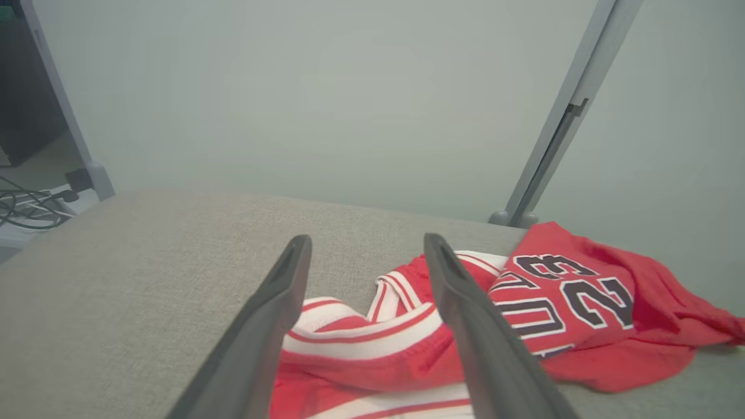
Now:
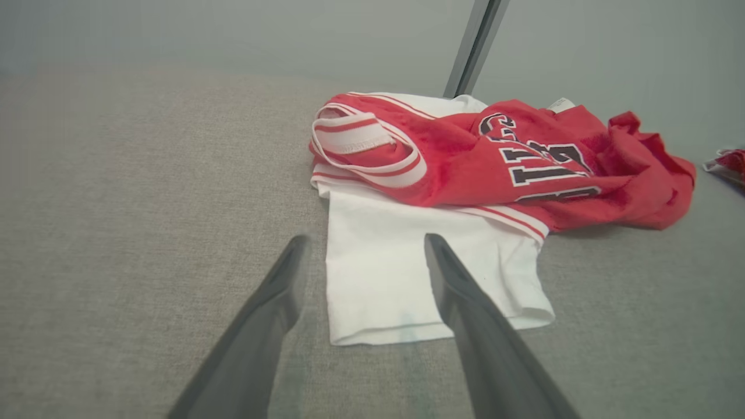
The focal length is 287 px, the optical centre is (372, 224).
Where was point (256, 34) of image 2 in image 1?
[330, 149]
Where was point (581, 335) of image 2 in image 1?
out of view
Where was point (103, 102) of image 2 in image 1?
[199, 266]
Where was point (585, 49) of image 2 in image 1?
[664, 162]
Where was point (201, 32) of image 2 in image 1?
[281, 147]
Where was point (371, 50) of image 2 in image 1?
[436, 164]
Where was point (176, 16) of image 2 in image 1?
[261, 133]
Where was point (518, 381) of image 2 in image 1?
on the gripper
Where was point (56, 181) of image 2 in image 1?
[151, 398]
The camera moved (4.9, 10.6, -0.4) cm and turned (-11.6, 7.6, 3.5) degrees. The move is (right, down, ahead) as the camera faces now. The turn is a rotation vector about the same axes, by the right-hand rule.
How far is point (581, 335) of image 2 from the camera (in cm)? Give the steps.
Same point in image 1: out of view, so can't triangulate
Depth by eye: about 15.6 cm
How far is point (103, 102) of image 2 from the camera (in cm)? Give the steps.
Same point in image 1: (199, 266)
Lens distortion: too large to triangulate
Depth by eye: about 23.9 cm
